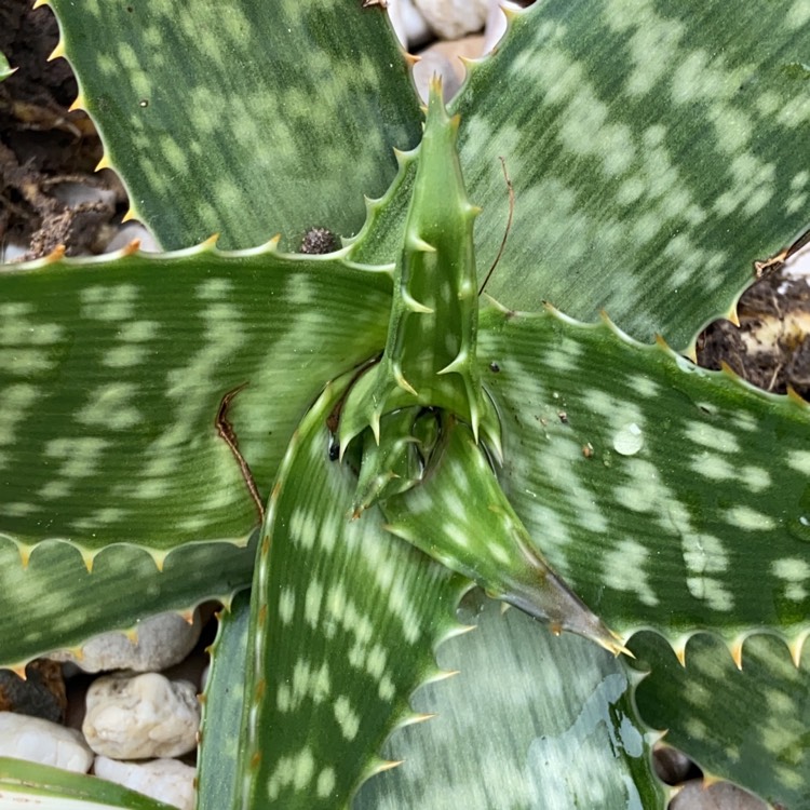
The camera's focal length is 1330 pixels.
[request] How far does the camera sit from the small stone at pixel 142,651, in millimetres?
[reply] 399 millimetres
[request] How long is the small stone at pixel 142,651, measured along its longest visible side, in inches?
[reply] 1.8 inches
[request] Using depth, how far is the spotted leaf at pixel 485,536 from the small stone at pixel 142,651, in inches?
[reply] 6.1 inches
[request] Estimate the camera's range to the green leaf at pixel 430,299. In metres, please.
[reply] 0.259 metres
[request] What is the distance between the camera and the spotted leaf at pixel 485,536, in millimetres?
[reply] 286 millimetres
